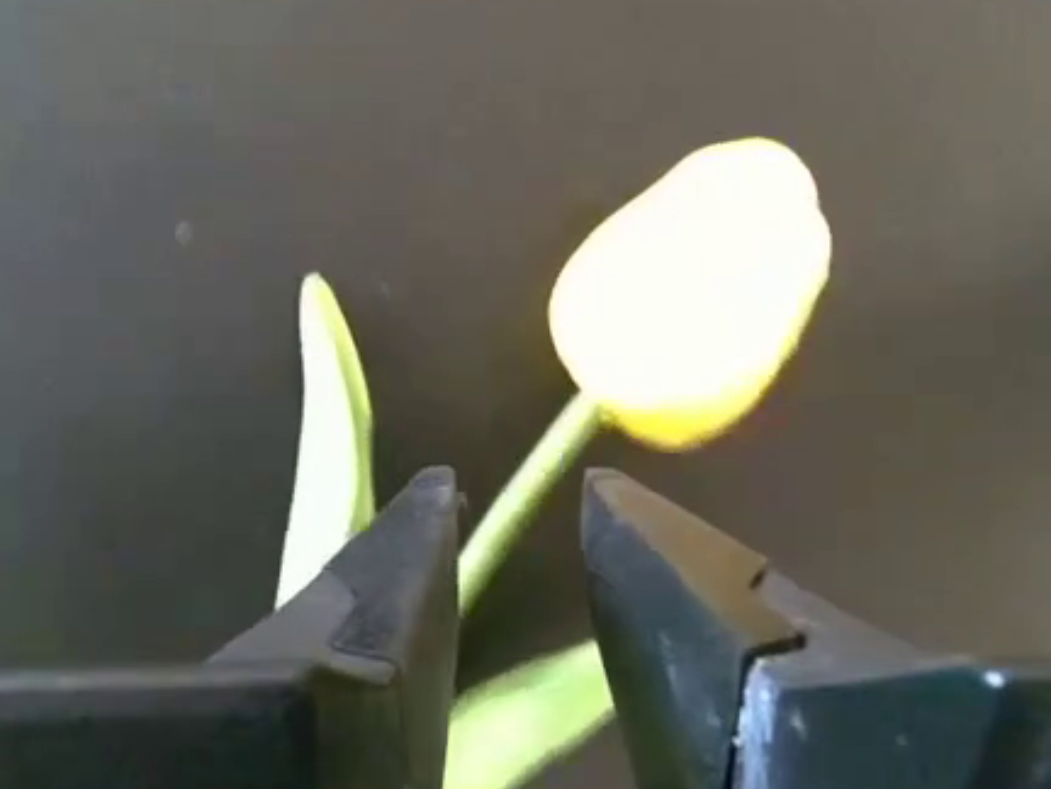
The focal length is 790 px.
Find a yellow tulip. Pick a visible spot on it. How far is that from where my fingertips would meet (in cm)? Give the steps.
Where the fingertips would meet: at (537, 500), depth ~ 10.9 cm
Yellow tulip: at (694, 278), depth ~ 13.2 cm
Ahead = object depth - fingertip depth = 13.2 - 10.9 = 2.3 cm
Right of the fingertips ~ 2.8 cm
Down from the fingertips ~ -3.3 cm
Total distance = sqrt(ahead**2 + right**2 + down**2) = sqrt(2.3**2 + 2.8**2 + (-3.3)**2) = 4.9 cm
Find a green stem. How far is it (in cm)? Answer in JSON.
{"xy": [580, 417], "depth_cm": 13.7}
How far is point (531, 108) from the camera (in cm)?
13.7
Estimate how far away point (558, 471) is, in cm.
13.8
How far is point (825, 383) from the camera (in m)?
0.154
